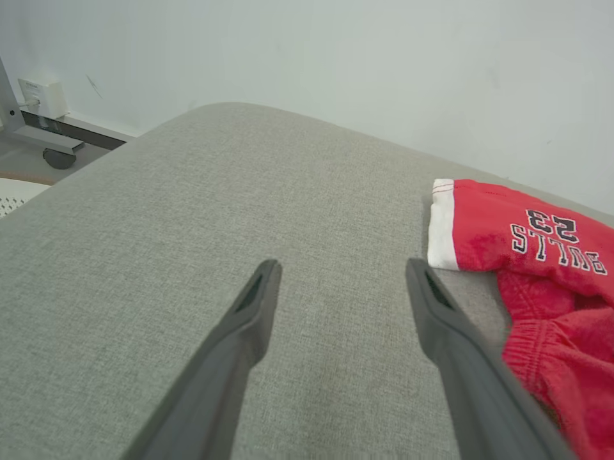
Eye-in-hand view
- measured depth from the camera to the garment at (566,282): 180 mm
